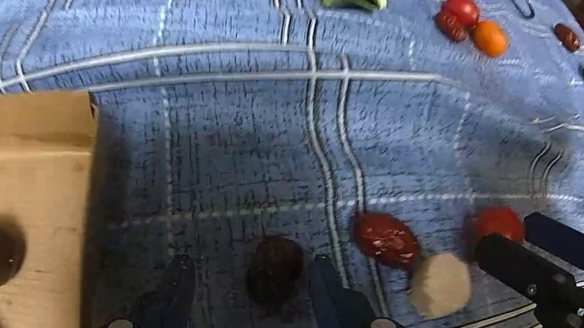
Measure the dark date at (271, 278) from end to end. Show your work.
Physical size: about 2.8 cm
Opposite edges: (259, 305), (290, 238)
Size in pixels = sqrt((290 - 259)^2 + (305 - 238)^2) = 74 px
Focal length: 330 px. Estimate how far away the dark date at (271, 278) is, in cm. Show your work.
Depth = focal length * physical size / size in pixels = 330 * 2.8 / 74 = 12.5 cm
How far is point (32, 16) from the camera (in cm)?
14.7
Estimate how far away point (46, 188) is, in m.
0.130
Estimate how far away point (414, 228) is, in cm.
14.4
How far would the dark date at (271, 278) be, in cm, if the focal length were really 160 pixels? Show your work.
Depth = focal length * physical size / size in pixels = 160 * 2.8 / 74 = 6.1 cm
